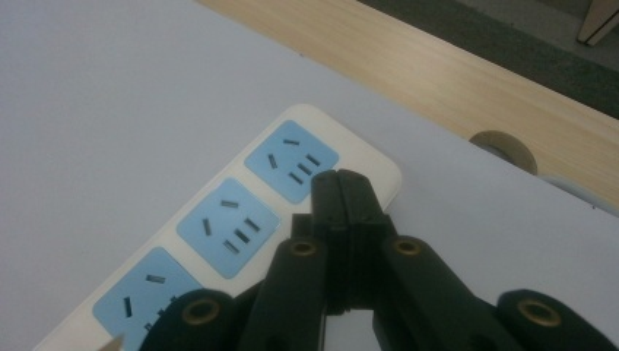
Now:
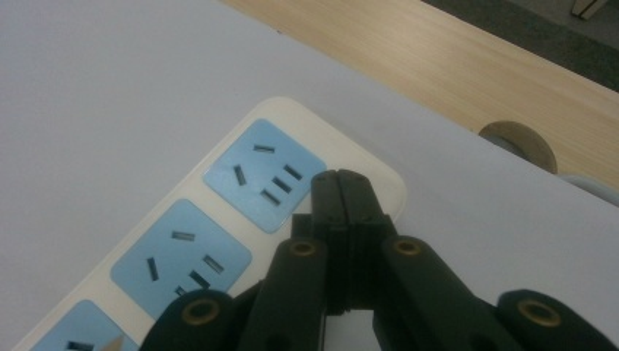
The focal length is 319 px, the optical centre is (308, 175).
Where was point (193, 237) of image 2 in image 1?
[237, 205]
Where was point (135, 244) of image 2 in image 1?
[194, 209]
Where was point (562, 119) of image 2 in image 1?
[544, 130]
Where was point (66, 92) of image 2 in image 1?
[132, 100]
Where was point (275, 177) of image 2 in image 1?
[299, 163]
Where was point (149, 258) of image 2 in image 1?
[204, 219]
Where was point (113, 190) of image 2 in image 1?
[168, 176]
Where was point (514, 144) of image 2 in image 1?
[501, 150]
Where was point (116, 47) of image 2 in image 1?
[171, 65]
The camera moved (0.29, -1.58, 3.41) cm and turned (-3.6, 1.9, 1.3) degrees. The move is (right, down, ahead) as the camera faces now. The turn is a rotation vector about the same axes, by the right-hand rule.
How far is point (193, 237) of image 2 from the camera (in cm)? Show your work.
Same point in image 1: (237, 205)
Lens distortion: small
With the camera's turn undone = (237, 205) rotated by (3.6, -1.9, -1.3) degrees = (227, 187)
Disparity in y = 187 - 237 = -50 px
Pixels from centre = 187 - 175 = 12 px
Depth = (focal length · move down - pixels from centre · move ahead) / disparity = (319 · (-1.58) - 12 · 3.41) / (-50) = (-504.02 - 40.92) / (-50) = -544.94 / (-50) = 10.9 cm
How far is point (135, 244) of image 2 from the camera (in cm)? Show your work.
Same point in image 1: (194, 209)
Lens distortion: small
With the camera's turn undone = (194, 209) rotated by (3.6, -1.9, -1.3) degrees = (183, 192)
Disparity in y = 192 - 244 = -52 px
Pixels from centre = 192 - 175 = 17 px
Depth = (focal length · move down - pixels from centre · move ahead) / disparity = (319 · (-1.58) - 17 · 3.41) / (-52) = (-504.02 - 57.97) / (-52) = -561.99 / (-52) = 10.8 cm
